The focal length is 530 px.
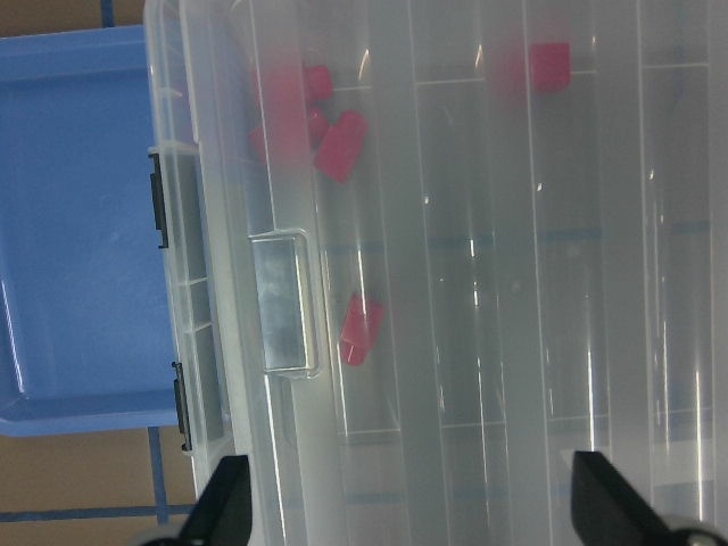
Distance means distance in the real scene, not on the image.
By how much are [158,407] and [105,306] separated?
0.10 meters

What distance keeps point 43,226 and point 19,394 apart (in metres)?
0.15

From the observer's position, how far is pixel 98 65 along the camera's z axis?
43.9 centimetres

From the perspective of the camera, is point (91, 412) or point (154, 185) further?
point (91, 412)

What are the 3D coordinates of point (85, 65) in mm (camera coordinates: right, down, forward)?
(-234, -175, 439)

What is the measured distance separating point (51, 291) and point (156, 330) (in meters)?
0.10

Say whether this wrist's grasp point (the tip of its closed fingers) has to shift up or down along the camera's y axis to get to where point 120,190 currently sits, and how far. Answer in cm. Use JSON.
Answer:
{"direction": "up", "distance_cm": 13.1}

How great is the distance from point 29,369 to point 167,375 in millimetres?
126

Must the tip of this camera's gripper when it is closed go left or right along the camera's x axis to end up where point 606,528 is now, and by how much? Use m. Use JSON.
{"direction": "right", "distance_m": 0.044}

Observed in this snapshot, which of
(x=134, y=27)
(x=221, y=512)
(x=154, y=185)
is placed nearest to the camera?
(x=221, y=512)

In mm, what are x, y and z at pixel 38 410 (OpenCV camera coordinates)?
(-295, 121, 472)

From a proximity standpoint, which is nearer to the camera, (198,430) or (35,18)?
(198,430)

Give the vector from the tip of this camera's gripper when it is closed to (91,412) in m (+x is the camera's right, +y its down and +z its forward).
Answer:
(-0.258, 0.065, 0.309)

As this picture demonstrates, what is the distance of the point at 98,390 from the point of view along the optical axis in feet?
1.58

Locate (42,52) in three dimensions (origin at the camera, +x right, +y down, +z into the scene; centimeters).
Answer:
(-26.3, -18.0, 42.6)

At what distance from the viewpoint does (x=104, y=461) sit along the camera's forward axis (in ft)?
1.61

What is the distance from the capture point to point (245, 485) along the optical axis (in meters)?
0.14

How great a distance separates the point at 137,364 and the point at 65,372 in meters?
0.07

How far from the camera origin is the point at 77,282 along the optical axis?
1.538 ft

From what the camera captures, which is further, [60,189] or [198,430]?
[60,189]

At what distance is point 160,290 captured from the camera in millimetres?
470

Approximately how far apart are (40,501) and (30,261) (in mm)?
228

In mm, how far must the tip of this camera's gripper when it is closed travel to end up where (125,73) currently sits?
426

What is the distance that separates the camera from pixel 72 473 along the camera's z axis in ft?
1.61

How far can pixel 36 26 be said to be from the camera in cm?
44.3

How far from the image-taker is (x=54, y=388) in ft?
1.58

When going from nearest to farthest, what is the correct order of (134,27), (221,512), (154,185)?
(221,512), (154,185), (134,27)
